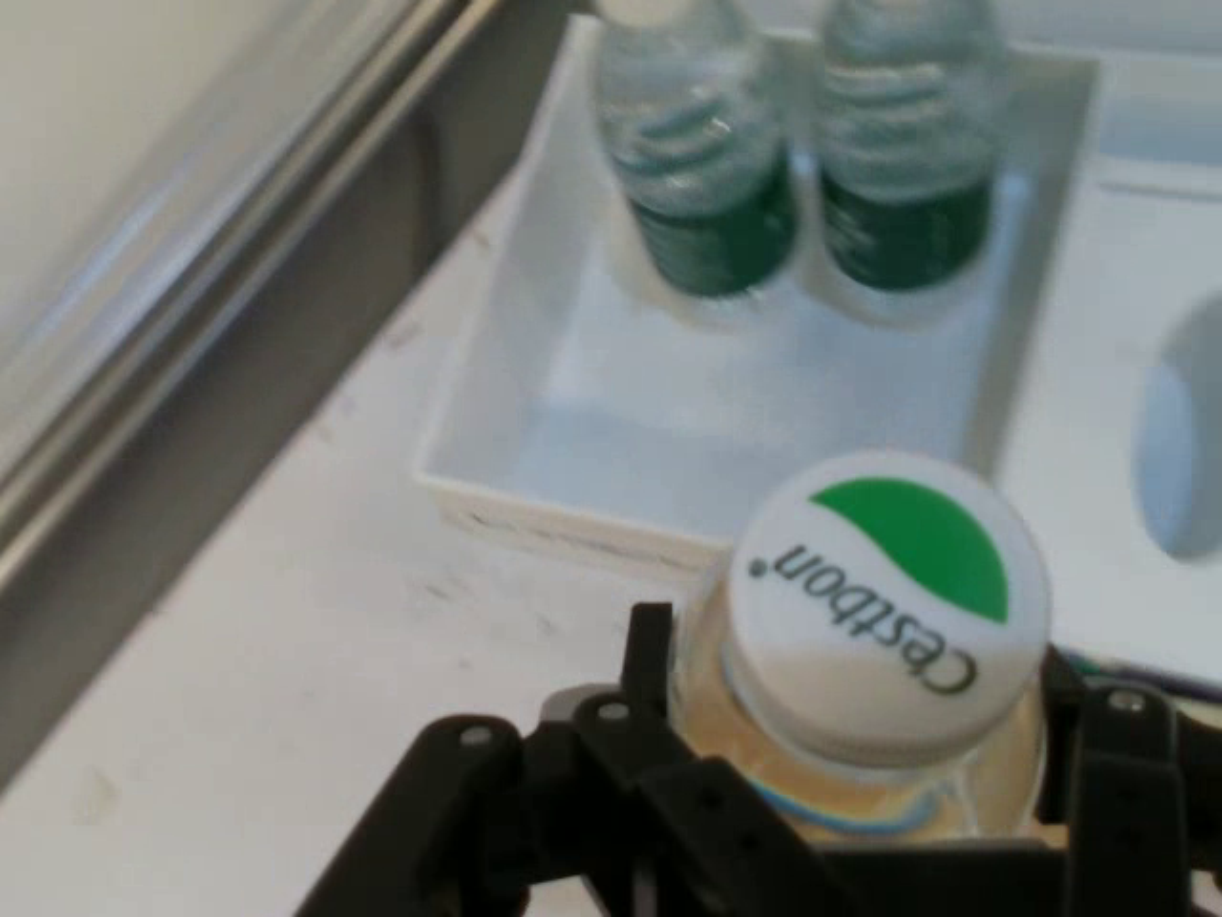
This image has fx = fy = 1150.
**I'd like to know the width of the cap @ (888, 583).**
~3.6 cm

